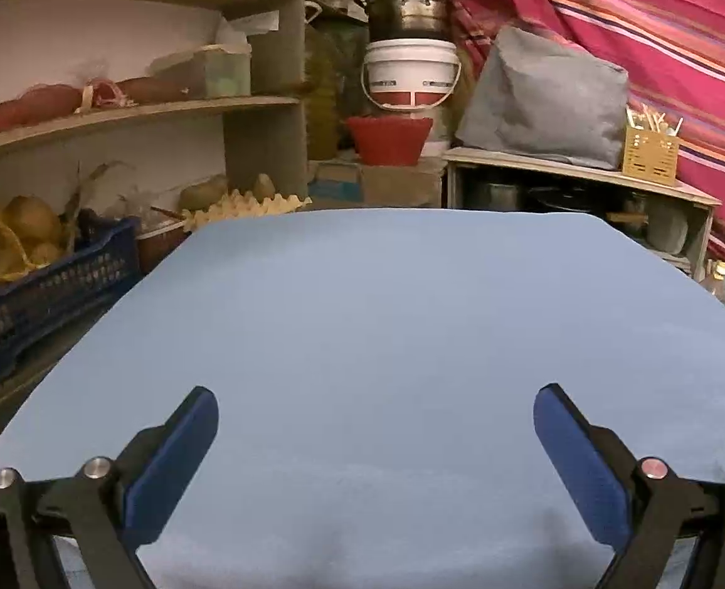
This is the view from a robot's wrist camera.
(1) What's the spatial distance between the spot at pixel (570,318) and the metal pot located at (411,5)? Use cm. A rough figure will do. Answer in JSON.
Solution: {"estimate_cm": 104}
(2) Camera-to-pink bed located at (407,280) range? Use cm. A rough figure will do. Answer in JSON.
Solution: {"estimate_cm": null}
(3) how far is it the grey bag located at (547,104) to the spot at pixel (56,305)
Use cm. A rough figure will do. Answer in JSON.
Solution: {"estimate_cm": 114}
(4) At which pixel can you see the red bowl, and how far away, in cm? Answer in JSON.
Solution: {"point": [389, 138], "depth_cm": 91}
